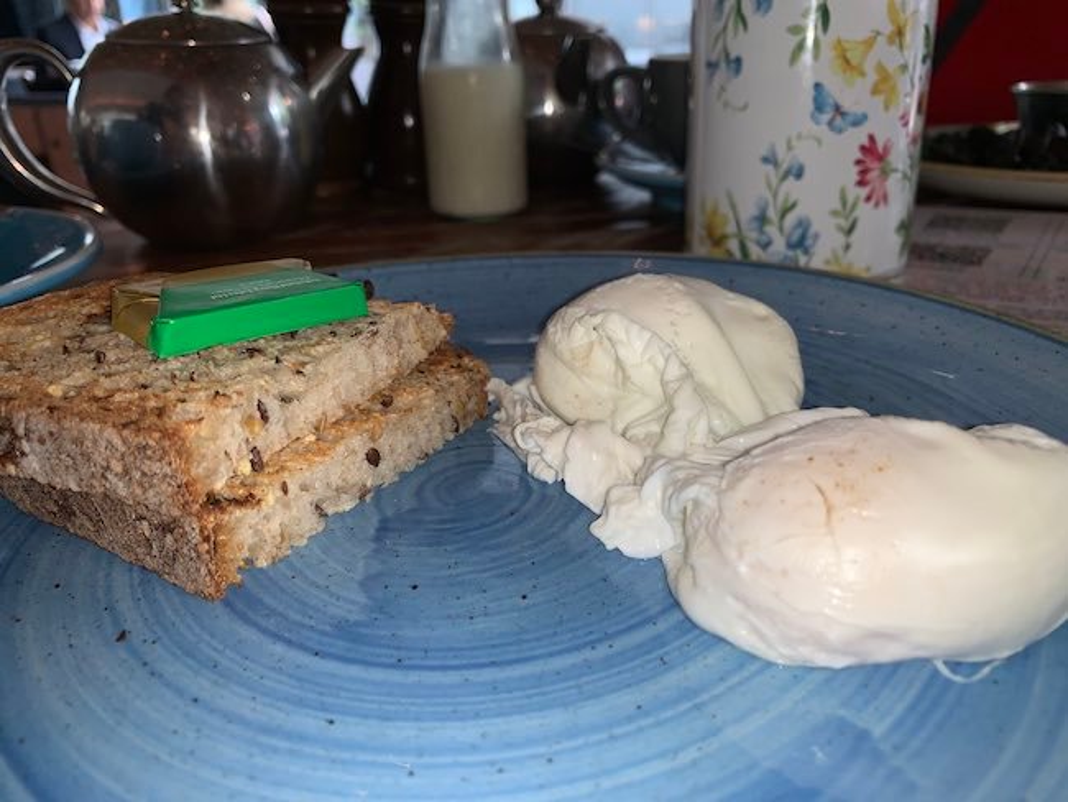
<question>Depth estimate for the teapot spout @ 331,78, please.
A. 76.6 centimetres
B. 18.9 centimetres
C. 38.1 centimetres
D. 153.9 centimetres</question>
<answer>A. 76.6 centimetres</answer>
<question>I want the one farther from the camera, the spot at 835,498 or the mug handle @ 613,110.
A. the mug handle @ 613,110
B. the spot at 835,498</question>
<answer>A. the mug handle @ 613,110</answer>
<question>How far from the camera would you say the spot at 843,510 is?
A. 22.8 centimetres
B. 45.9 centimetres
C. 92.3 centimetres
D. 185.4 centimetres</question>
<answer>B. 45.9 centimetres</answer>
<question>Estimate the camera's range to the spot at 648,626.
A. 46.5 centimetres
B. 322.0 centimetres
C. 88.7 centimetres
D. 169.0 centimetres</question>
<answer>A. 46.5 centimetres</answer>
